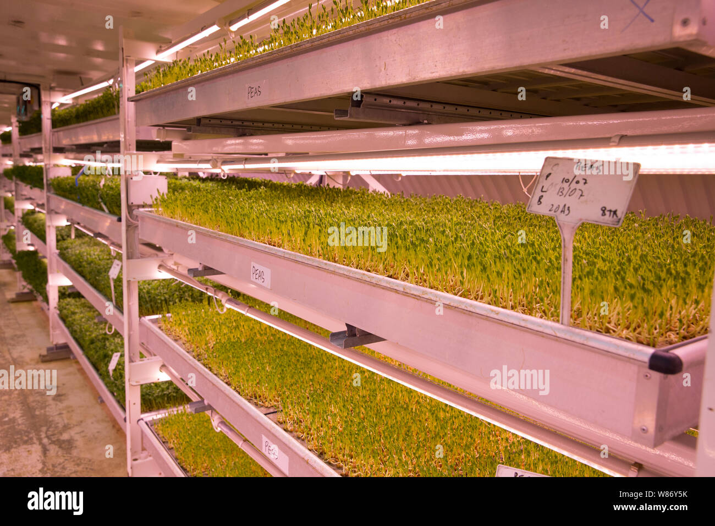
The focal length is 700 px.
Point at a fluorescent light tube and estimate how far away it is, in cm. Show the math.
Location: (188, 42)
Opposite edges: (147, 64), (218, 26)
Size in the image = sqrt((218 - 147)^2 + (64 - 26)^2) = 81 px
Actual size: about 30.0 cm
Depth = focal length * actual size / size in the image = 700 * 30.0 / 81 = 259.3 cm
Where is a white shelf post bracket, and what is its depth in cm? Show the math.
Location: (126, 256)
Opposite edges: (122, 27), (133, 471)
Size in the image = sqrt((133 - 122)^2 + (471 - 27)^2) = 444 px
Actual size: about 192.5 cm
Depth = focal length * actual size / size in the image = 700 * 192.5 / 444 = 303.5 cm
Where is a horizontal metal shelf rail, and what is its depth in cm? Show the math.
Location: (476, 345)
Opposite edges: (141, 225), (694, 422)
Size in the image = sqrt((694 - 141)^2 + (422 - 225)^2) = 587 px
Actual size: about 118.4 cm
Depth = focal length * actual size / size in the image = 700 * 118.4 / 587 = 141.2 cm
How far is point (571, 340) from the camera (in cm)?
130.9
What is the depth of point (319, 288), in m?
1.79
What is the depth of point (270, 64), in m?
1.86
